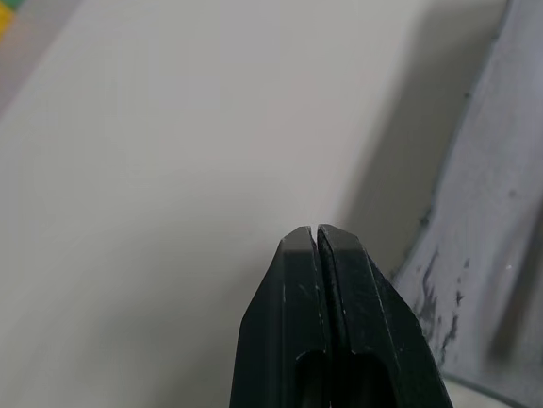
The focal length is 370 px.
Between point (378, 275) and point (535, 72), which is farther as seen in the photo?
point (535, 72)

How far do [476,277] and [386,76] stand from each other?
9.0cm

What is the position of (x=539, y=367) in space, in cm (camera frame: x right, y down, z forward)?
(8.1, 5.0, 10.8)

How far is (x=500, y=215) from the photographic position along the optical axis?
12.2 centimetres

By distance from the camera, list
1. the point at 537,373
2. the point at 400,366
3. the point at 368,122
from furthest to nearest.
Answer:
1. the point at 368,122
2. the point at 537,373
3. the point at 400,366

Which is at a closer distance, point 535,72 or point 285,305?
point 285,305

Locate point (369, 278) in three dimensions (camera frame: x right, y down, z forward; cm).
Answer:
(1.9, 1.4, 7.1)

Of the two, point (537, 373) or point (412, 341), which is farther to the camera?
point (537, 373)

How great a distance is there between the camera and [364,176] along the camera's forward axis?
147 mm

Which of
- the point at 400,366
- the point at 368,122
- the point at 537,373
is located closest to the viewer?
the point at 400,366

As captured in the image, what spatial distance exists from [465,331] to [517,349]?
1.7cm

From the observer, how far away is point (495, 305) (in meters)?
0.117

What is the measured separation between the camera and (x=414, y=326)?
63 millimetres

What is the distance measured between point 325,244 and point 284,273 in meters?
0.014

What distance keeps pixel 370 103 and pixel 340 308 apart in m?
0.114

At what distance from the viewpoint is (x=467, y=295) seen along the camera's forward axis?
11.6cm

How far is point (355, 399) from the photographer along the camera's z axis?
0.061 meters

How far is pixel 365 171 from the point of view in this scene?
14.7 centimetres

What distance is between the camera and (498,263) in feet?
0.393

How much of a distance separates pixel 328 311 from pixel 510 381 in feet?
0.270

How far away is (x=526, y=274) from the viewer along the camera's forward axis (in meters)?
0.117

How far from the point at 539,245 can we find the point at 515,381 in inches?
1.72

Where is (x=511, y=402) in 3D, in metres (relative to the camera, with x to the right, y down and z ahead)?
(0.073, 0.060, 0.109)
